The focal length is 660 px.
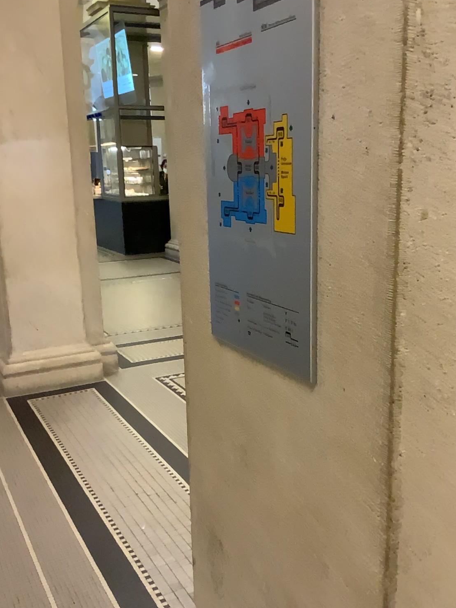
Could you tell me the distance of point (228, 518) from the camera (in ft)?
5.42

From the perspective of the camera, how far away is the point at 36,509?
3.12 m

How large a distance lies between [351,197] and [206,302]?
615 mm

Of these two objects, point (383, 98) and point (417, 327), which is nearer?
point (383, 98)

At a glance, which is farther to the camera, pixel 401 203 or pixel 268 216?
pixel 268 216

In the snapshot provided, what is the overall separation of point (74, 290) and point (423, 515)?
408 cm

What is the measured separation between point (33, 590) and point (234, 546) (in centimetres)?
126

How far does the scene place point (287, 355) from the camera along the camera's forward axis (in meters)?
1.27

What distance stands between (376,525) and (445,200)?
0.55 meters

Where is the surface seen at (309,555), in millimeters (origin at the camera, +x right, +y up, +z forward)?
(162, -506, 1311)

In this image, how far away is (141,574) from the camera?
258 cm

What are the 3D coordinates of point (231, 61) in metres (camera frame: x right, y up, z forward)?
(0.01, 0.49, 1.34)

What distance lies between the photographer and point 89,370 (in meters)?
4.95

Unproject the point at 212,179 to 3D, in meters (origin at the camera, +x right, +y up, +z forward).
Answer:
(-0.03, 0.28, 1.49)

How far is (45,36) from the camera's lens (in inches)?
175

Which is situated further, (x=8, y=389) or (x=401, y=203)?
(x=8, y=389)

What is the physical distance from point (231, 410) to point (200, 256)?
38cm

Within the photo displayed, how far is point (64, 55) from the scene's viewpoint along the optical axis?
4561 millimetres

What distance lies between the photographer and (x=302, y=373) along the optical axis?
48.5 inches

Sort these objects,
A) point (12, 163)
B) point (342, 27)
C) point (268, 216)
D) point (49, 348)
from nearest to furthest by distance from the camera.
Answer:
point (342, 27), point (268, 216), point (12, 163), point (49, 348)

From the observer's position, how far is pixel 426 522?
1115 mm

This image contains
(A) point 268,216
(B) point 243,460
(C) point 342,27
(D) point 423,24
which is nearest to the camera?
(D) point 423,24

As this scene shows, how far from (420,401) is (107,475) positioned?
8.68ft
